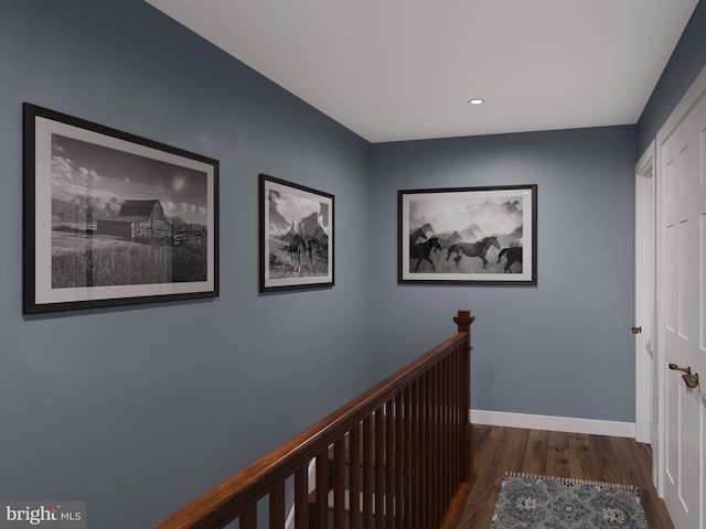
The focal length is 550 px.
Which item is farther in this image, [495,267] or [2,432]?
[495,267]

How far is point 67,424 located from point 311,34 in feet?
6.33

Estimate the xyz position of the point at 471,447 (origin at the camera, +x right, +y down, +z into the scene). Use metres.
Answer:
(0.74, 1.14, 3.40)

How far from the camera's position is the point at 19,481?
5.65 feet

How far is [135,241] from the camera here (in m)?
2.20

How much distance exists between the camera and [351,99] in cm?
358

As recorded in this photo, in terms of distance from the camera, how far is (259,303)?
122 inches

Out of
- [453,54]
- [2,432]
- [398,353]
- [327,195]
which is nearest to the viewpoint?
[2,432]

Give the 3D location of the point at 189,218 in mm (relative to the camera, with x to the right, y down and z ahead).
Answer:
(-752, -210, 2508)

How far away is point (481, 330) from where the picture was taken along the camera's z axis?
15.0 ft

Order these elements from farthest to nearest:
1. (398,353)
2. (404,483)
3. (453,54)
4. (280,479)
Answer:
(398,353), (453,54), (404,483), (280,479)

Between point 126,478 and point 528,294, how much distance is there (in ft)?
10.8

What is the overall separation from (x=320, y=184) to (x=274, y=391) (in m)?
1.50

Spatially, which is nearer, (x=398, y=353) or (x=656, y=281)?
(x=656, y=281)

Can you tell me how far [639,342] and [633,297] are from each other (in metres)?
0.34

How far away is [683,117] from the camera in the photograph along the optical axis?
2439 millimetres

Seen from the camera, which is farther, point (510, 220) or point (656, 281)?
point (510, 220)

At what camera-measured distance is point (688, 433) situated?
2406 mm

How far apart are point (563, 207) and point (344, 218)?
1.74m

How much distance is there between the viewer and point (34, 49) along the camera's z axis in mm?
1784

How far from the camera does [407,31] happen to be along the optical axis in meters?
2.50

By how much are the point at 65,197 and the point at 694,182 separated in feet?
8.10

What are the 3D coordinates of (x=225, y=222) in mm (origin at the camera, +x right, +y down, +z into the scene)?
(-651, -217, 2793)
